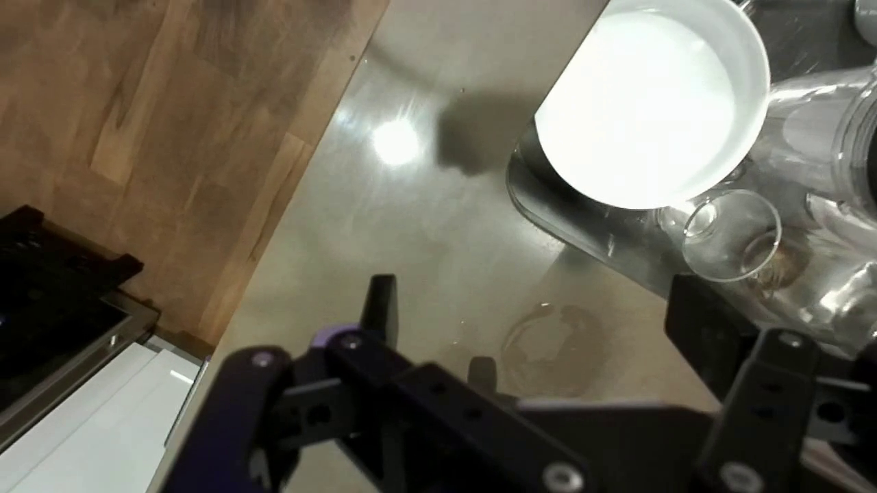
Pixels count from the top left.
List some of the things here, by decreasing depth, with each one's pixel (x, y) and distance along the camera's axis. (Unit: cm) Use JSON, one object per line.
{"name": "clear drinking glass", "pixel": [729, 235], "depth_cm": 41.7}
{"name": "metal tray", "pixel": [800, 37], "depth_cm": 41.7}
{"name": "white bowl", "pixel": [660, 100], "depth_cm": 37.0}

